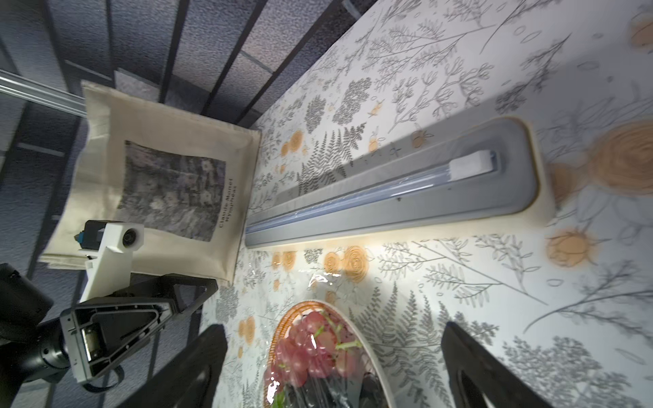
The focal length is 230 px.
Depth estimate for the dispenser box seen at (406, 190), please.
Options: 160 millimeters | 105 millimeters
160 millimeters
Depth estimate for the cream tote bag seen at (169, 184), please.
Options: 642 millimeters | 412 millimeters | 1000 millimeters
412 millimeters
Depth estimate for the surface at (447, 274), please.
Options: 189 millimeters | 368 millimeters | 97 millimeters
189 millimeters
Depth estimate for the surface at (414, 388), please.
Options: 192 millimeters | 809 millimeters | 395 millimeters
192 millimeters
